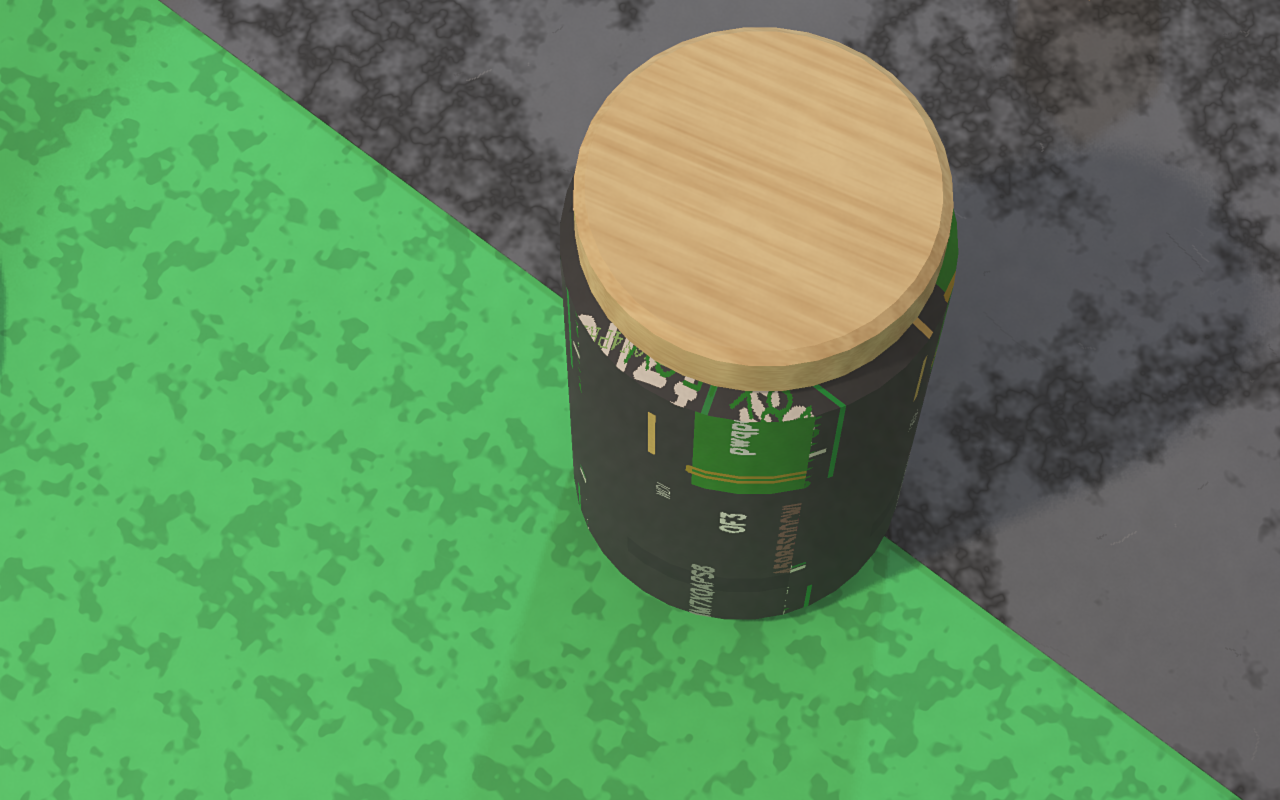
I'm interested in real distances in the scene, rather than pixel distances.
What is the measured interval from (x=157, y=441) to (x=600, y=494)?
0.369 feet

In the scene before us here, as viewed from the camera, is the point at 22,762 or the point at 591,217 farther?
the point at 22,762

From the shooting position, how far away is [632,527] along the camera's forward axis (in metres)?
0.538

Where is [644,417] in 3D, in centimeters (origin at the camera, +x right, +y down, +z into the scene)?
(0.1, 0.3, 47.8)

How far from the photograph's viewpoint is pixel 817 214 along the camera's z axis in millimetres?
456

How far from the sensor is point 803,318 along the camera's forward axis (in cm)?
44.9

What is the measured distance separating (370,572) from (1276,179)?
0.751 feet

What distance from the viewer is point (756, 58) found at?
46.8 centimetres

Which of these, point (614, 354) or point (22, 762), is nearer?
point (614, 354)

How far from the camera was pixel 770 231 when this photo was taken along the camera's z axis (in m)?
0.455

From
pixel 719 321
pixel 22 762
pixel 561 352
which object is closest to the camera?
pixel 719 321

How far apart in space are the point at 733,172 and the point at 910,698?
0.510 feet

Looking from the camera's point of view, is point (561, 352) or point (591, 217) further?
point (561, 352)

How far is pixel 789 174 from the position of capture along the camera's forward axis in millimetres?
459

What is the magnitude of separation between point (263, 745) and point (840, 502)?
0.460 feet

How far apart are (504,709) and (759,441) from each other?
123 mm

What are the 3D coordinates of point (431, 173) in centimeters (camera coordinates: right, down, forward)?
(-4.9, -5.3, 61.5)

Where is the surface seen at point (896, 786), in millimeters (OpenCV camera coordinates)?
(54, 82, 560)

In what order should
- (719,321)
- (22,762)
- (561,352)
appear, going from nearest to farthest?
(719,321)
(22,762)
(561,352)

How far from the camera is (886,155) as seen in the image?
1.512ft

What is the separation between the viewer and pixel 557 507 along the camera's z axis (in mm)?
584

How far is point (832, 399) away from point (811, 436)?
1.2cm

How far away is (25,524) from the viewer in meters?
0.583
